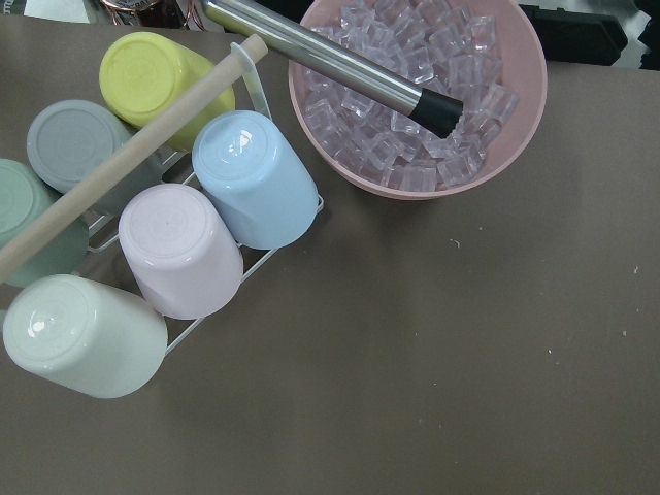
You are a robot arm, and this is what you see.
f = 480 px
**what is distance of the spot at pixel (x=209, y=293) to the camera
Tell me briefly.**
Roughly 31.9 centimeters.

**Can you tell how far the spot at pixel (x=164, y=259) is from the camera? Tell me briefly.**
Close to 27.5 centimeters.

**the depth at the spot at pixel (x=91, y=172)? Tell me briefly.**
Close to 27.4 centimeters.

**From the camera, how far is the spot at pixel (x=278, y=406)? Answer in a sentence.**
Its depth is about 41.5 centimeters.

**i need the depth for the spot at pixel (x=622, y=265)
Answer in a sentence.**
The spot at pixel (x=622, y=265) sits about 44.0 centimeters away.

**what is distance of the spot at pixel (x=560, y=392) to the camera
Answer in a sentence.**
Its depth is about 41.9 centimeters.

